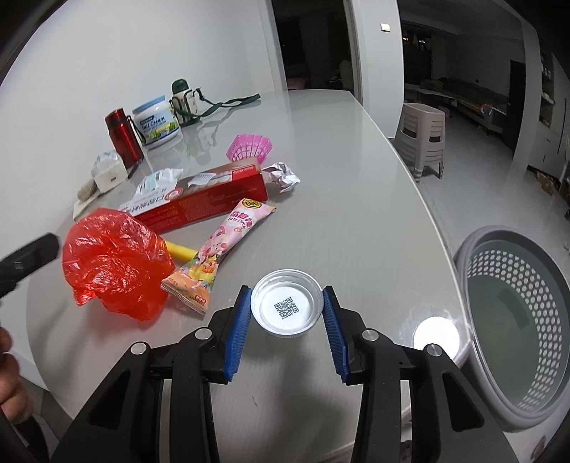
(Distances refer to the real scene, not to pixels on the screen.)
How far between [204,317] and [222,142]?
40.7 centimetres

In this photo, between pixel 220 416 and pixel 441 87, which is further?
pixel 441 87

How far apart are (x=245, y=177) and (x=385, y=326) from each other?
19.0 centimetres

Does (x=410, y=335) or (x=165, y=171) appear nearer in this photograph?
(x=410, y=335)

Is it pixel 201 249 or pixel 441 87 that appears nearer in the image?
pixel 201 249

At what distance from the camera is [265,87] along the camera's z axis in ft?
5.816

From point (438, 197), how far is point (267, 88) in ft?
6.069

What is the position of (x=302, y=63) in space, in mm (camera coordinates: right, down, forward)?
(373, -4077, 3710)

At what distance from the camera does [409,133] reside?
1315mm

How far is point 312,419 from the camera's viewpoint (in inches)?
3.86

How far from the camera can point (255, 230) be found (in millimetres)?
217

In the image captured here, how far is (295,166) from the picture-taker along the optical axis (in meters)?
0.299

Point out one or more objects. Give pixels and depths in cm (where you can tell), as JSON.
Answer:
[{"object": "pink paper cup", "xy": [251, 148], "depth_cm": 29.4}, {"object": "pink snack wrapper", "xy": [228, 242], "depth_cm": 17.3}, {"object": "red toothpaste box", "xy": [200, 199], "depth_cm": 22.5}, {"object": "grey perforated bin", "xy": [499, 232]}, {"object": "white plastic lid", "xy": [287, 308], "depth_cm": 12.0}]

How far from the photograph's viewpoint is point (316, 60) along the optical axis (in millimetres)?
3433

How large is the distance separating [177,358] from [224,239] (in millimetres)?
122

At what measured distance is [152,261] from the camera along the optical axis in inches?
6.28

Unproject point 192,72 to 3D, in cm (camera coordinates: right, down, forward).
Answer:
(-57.2, -104.2, 94.3)

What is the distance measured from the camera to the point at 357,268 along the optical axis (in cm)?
16.9
